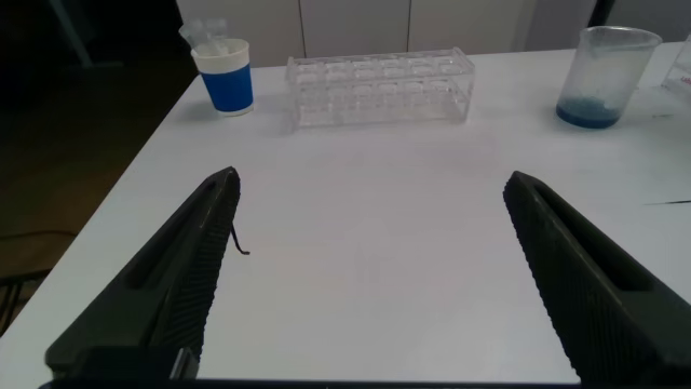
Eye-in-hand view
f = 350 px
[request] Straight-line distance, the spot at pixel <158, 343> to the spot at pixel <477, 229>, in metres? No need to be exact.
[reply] Around 0.31 m.
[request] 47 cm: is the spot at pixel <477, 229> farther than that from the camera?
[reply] No.
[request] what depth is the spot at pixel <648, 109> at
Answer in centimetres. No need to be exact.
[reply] Around 47 cm.
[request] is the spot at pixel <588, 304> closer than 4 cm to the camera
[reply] No.
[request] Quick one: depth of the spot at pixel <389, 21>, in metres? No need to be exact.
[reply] Around 1.27 m.
